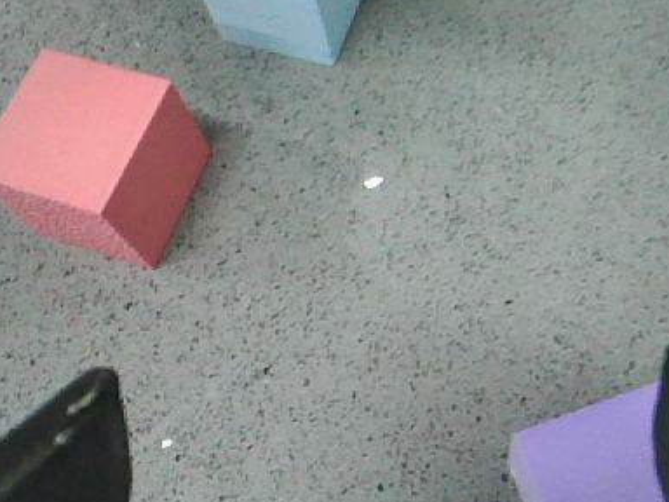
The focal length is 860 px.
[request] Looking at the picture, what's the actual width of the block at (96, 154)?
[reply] 8.1 cm
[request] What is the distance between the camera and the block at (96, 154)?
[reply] 33.5 cm
